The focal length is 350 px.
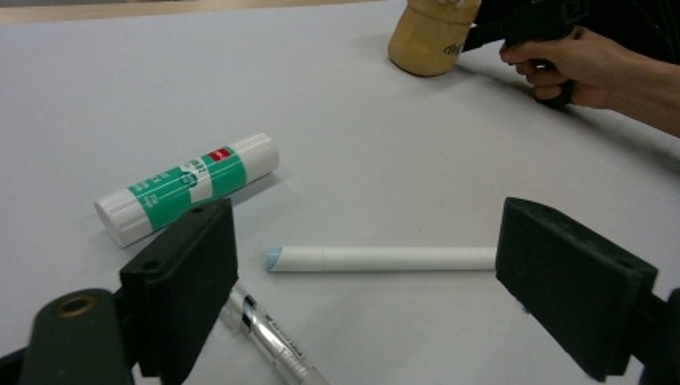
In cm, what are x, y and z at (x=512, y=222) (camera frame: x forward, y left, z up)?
(9.0, -4.5, -0.8)

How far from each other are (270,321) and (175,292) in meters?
0.092

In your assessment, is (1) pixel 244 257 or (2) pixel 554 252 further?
(1) pixel 244 257

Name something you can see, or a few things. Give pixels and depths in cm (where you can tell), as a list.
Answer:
- clear pen (268,337)
- white marker (382,259): 18.4 cm
- green-and-white glue stick (186,186): 17.5 cm

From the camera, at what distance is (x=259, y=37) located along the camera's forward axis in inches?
14.98

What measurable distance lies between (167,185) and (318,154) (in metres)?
0.108

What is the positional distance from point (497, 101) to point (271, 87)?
0.243 m

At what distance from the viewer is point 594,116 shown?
403 mm

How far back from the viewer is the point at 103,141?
0.713 ft

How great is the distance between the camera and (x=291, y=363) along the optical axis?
0.137 metres

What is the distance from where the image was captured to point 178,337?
2.60 inches

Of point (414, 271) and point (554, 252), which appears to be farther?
point (414, 271)

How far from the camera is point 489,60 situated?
476mm

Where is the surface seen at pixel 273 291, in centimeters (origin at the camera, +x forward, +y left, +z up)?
(16.7, 3.2, -4.7)

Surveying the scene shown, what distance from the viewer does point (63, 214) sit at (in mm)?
174

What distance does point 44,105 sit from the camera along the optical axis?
231mm

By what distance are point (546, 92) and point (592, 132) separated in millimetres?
66

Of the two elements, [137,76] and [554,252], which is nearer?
[554,252]
